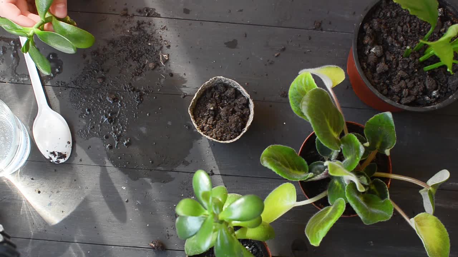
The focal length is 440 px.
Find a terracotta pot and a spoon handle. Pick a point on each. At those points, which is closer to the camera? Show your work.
Terracotta pot: pixel (318, 183), depth ≈ 44.4 cm
Spoon handle: pixel (34, 79), depth ≈ 49.9 cm
Comparison: 44.4 < 49.9
Closer to the camera: terracotta pot
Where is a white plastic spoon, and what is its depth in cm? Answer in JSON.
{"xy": [47, 121], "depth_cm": 49.9}
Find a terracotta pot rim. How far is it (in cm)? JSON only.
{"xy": [302, 147], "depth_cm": 44.0}
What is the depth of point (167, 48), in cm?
50.5
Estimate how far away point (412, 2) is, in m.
0.38
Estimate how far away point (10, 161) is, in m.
0.49
